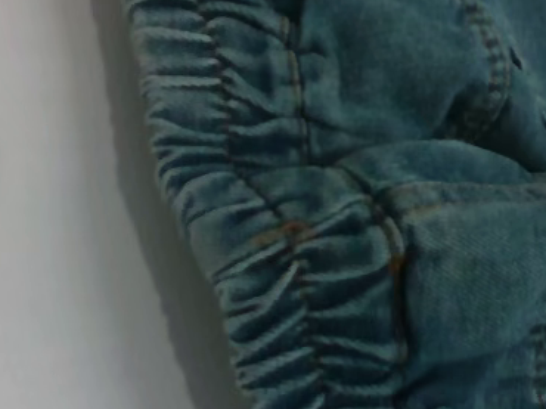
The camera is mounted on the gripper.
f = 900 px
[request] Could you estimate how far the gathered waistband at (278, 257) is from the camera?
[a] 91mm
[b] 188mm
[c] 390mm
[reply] [b]
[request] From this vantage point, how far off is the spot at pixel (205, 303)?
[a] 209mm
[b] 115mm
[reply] [a]
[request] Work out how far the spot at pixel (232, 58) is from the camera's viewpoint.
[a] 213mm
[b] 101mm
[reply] [a]
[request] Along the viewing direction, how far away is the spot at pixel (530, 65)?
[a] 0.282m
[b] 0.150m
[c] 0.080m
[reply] [a]
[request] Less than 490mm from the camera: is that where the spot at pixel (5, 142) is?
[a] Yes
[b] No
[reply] [a]
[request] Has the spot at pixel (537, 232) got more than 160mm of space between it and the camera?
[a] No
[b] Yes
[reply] [b]
